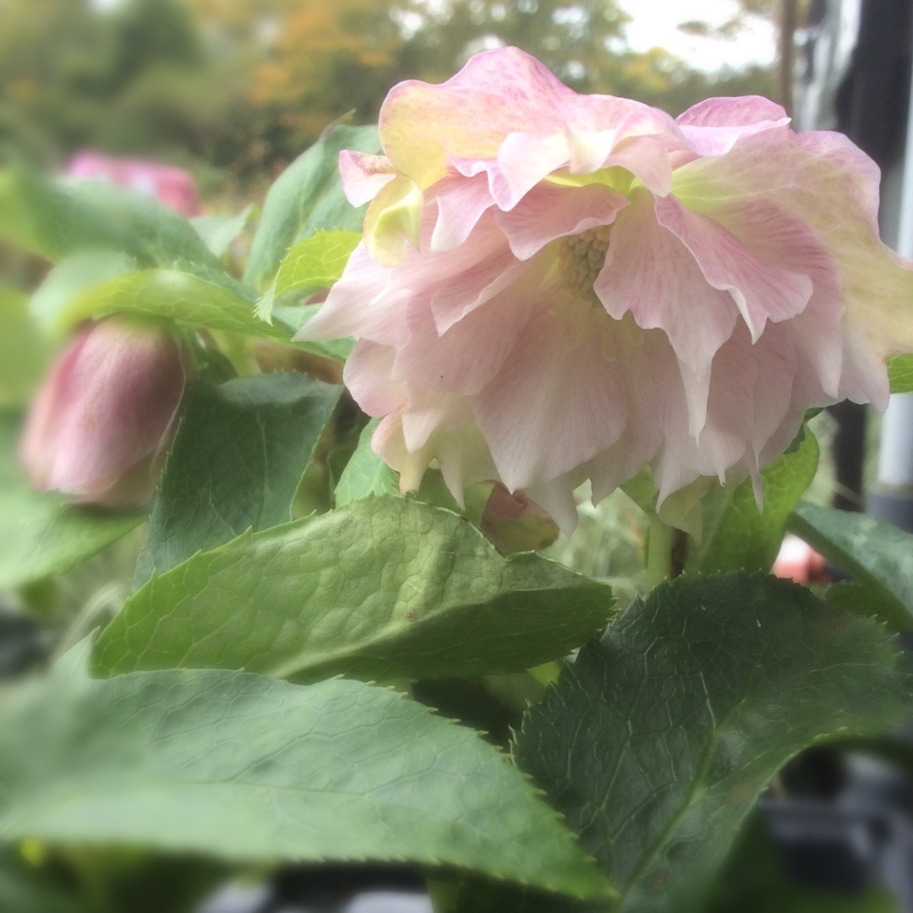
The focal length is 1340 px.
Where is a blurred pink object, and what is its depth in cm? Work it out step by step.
Position in the image: (106, 414)
Endpoints: (69, 493), (146, 323)
Size in pixels = sqrt((146 - 69)^2 + (493 - 323)^2) = 187 px
Real size: about 2.8 cm
Distance from the camera = focal length * real size / size in pixels = 1340 * 2.8 / 187 = 20.1 cm
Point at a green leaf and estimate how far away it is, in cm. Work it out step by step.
Position in the image: (358, 604)
Endpoints: (102, 632), (609, 593)
Size in pixels = sqrt((609 - 102)^2 + (632 - 593)^2) = 508 px
Real size: about 6.6 cm
Distance from the camera = focal length * real size / size in pixels = 1340 * 6.6 / 508 = 17.4 cm
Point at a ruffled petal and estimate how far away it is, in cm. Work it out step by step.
Position in the image: (666, 296)
Endpoints: (623, 212), (703, 425)
Size in pixels = sqrt((703 - 623)^2 + (425 - 212)^2) = 228 px
Real size: about 2.9 cm
Distance from the camera = focal length * real size / size in pixels = 1340 * 2.9 / 228 = 17.0 cm
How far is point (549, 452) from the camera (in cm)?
18.3
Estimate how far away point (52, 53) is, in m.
0.112
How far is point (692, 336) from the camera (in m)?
0.168
